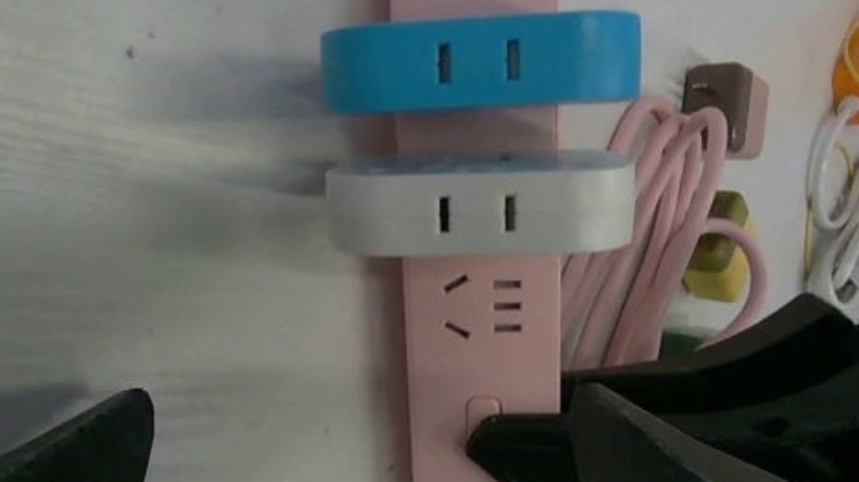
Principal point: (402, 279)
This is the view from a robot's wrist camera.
Suppose the camera sits at the origin with axes x right, y down, z forward. Where, in m, is the yellow plug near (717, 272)?

(0.150, -0.003, 0.338)

